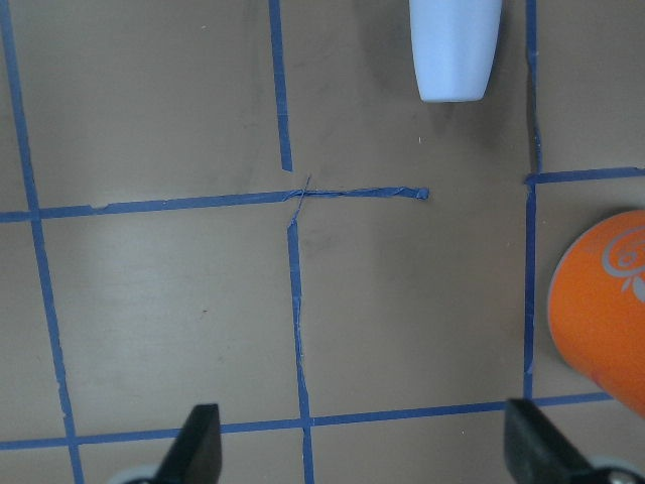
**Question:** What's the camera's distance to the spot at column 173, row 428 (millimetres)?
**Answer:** 487

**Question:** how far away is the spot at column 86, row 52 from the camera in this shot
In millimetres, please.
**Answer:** 423

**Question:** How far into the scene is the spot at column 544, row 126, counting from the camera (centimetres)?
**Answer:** 45.1

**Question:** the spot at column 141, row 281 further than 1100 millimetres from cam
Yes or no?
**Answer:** No.

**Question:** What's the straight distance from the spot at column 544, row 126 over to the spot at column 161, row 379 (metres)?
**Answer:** 0.456

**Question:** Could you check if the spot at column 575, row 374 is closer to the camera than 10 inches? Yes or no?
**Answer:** No.

